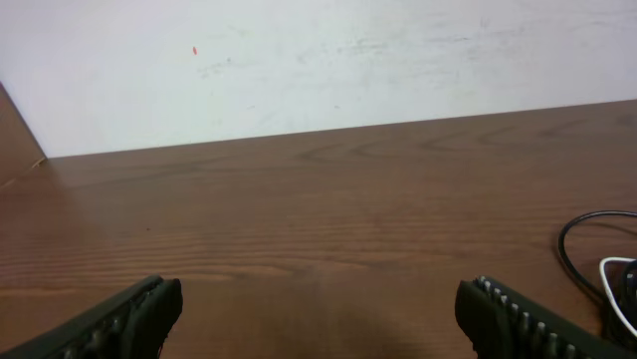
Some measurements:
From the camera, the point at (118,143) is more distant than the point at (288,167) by 11.0 cm.
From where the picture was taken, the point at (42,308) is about 31.4 cm away.
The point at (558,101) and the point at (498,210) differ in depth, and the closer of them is the point at (498,210).
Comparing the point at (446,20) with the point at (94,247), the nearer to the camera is the point at (94,247).
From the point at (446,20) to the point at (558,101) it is 27.6 cm.
